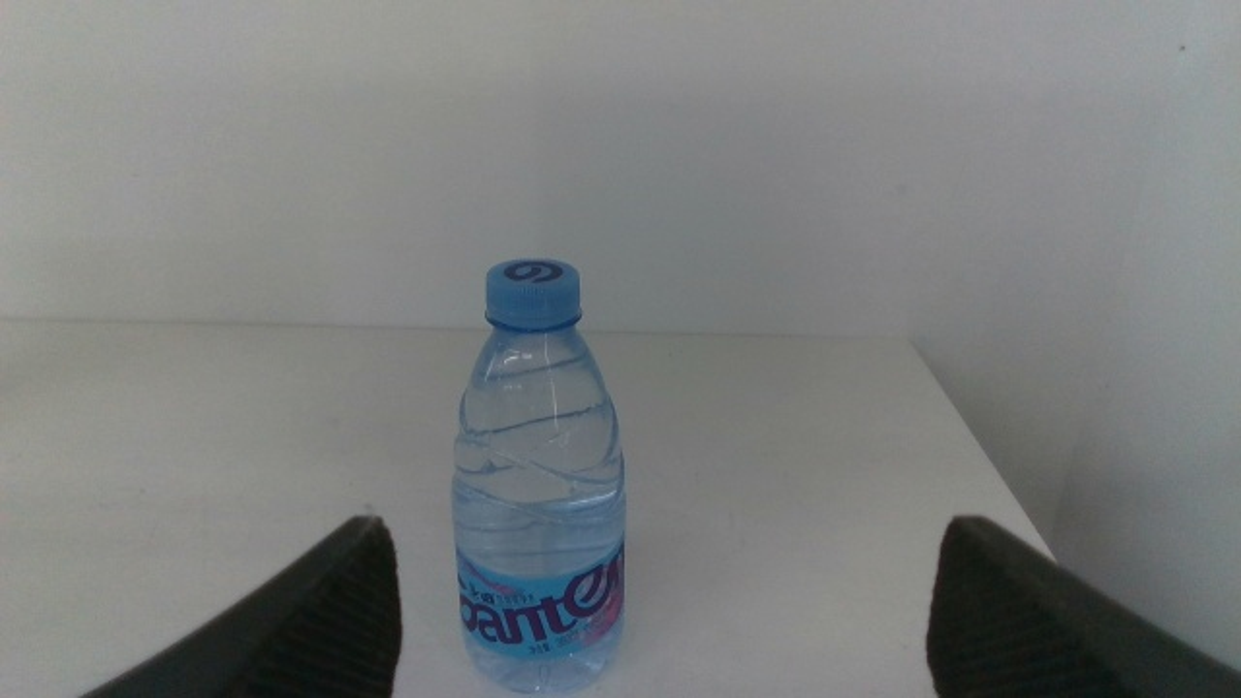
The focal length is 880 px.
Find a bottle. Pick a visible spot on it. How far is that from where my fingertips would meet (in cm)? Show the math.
Where the fingertips would meet: at (669, 582), depth ≈ 11.9 cm
Bottle: at (540, 462), depth ≈ 31.1 cm
Ahead = object depth - fingertip depth = 31.1 - 11.9 = 19.2 cm
Right of the fingertips ≈ -3.5 cm
Down from the fingertips ≈ 0.9 cm
Distance = √(ahead² + right² + down²) = √(19.2² + (-3.5)² + 0.9²) = 19.5 cm
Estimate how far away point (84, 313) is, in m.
0.66
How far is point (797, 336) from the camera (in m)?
0.67
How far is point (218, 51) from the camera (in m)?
0.58
